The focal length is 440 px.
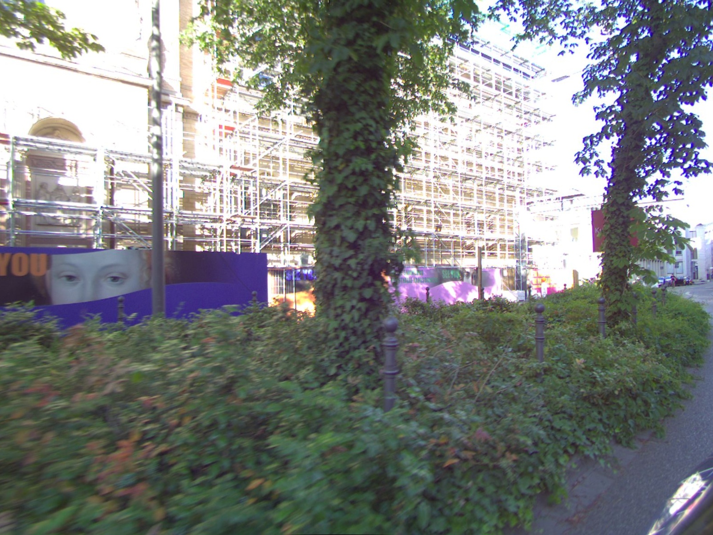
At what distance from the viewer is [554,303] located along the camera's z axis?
36.0 feet

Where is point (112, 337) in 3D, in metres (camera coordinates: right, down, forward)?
(-2.92, 0.81, 5.19)

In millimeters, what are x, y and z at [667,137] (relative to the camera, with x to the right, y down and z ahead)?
(4406, -1777, 6435)

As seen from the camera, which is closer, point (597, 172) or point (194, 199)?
point (597, 172)

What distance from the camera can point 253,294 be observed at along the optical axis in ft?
29.6

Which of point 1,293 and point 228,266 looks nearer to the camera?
point 1,293

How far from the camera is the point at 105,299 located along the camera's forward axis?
7640mm

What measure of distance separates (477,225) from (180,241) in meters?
22.8

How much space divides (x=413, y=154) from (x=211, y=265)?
6153mm

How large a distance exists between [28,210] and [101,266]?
11.9 meters

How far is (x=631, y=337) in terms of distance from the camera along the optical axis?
6540mm

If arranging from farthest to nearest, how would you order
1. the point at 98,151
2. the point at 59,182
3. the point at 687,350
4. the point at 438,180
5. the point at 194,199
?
the point at 438,180, the point at 194,199, the point at 59,182, the point at 98,151, the point at 687,350

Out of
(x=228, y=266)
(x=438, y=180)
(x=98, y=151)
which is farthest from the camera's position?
(x=438, y=180)

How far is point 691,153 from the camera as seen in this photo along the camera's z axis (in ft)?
23.6

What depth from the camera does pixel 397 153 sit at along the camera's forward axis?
375cm

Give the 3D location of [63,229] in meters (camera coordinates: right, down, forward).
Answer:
(-11.56, -1.44, 16.99)

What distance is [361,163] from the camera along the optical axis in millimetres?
3675

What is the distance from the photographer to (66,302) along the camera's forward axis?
7.26 meters

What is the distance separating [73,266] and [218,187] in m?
14.9

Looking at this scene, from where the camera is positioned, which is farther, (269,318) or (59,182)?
(59,182)

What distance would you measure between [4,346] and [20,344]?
0.17 m

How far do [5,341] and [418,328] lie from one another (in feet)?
18.0

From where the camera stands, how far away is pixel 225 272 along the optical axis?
9003 millimetres
